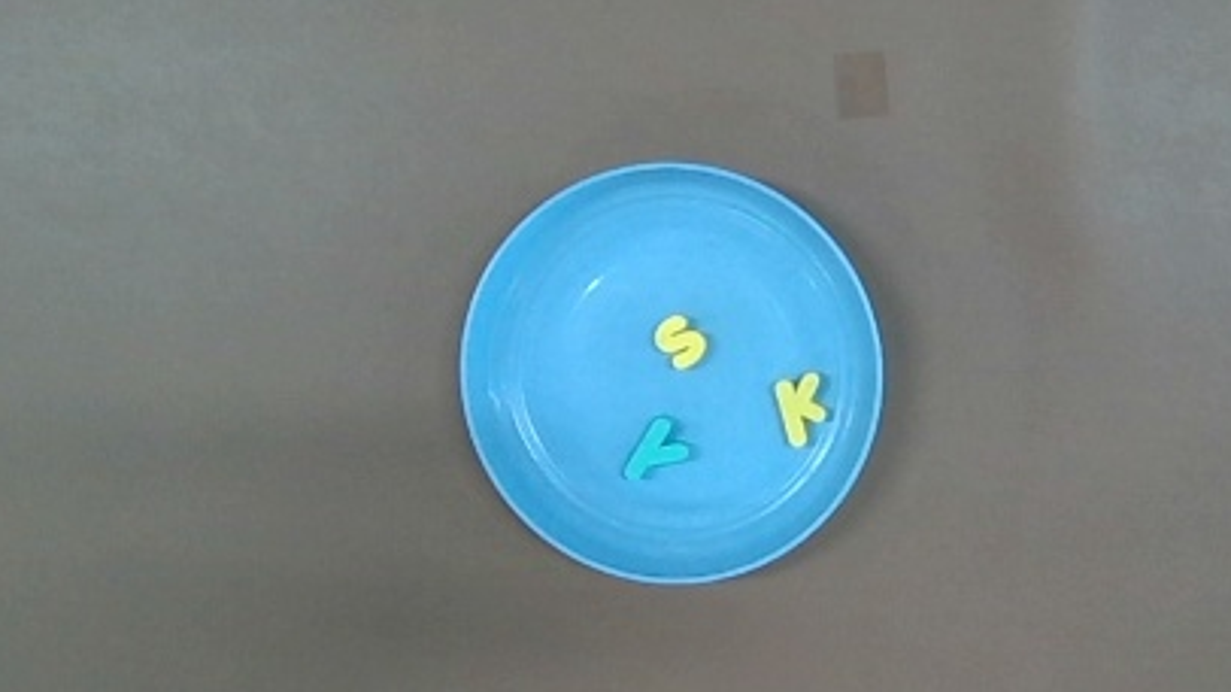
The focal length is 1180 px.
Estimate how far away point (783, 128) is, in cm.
55.6
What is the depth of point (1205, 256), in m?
0.558
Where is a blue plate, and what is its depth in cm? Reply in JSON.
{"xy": [668, 465], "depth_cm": 57.4}
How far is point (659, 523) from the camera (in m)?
0.574
